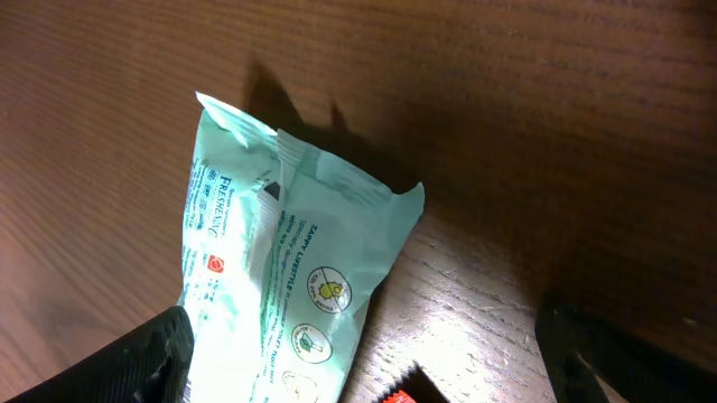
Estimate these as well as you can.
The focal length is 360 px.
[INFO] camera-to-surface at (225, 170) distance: 10.9 cm
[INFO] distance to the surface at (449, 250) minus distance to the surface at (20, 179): -10.9 cm
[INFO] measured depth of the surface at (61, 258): 20.4 cm
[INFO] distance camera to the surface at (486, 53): 9.7 cm
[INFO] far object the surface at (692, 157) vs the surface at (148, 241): the surface at (148, 241)
